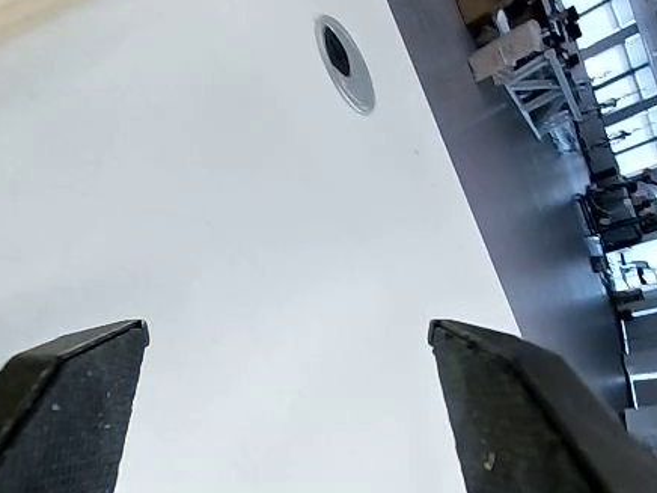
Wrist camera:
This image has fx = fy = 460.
1. i need the depth for the spot at (53, 428)
Measure in centimeters. Roughly is fine.
about 6 cm
2. is the spot at (187, 276) closer than 10 cm to the camera
no
3. From the camera's point of view, which is nearer: the spot at (101, 73) or the spot at (171, 70)?
the spot at (101, 73)
4. camera to the spot at (95, 190) distance pls
Measure in centimeters. Roughly is fine.
about 12 cm
5. How far is the spot at (21, 490) from where the picture was taken, in centimeters? Roughly is fine.
about 5 cm
6. Straight-line distance, the spot at (412, 181) to the spot at (95, 190), in centimeters? Roughly is fine.
about 22 cm
7. Can you tell how far the spot at (412, 181) is from the camera, in centimeters? Roughly is fine.
about 31 cm
